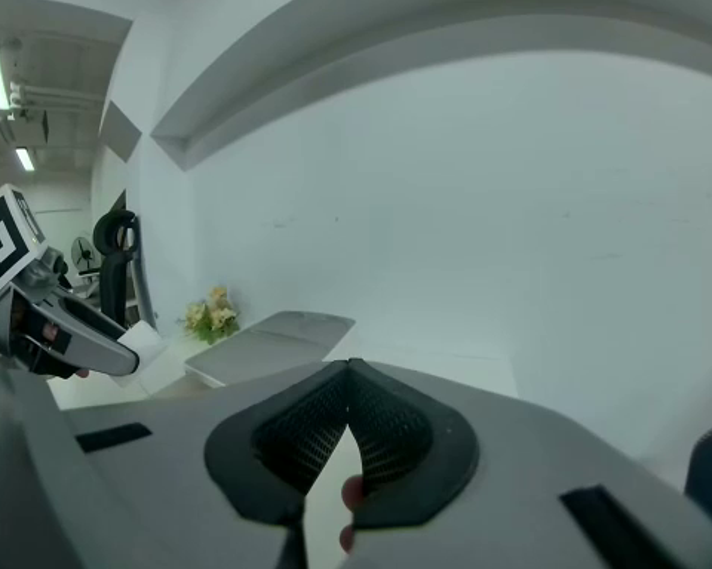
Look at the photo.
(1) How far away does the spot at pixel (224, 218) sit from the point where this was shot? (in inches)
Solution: Its depth is about 25.5 in.
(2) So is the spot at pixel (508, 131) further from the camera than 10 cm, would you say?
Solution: yep
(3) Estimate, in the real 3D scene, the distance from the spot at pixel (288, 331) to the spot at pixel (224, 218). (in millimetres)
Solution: It's about 491 mm.
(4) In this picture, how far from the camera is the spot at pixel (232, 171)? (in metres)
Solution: 0.584 m or so.
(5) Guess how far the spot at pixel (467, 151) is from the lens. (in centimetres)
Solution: Depth: 32.0 cm.
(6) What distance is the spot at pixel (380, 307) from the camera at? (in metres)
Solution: The camera is 0.472 m from the spot at pixel (380, 307).
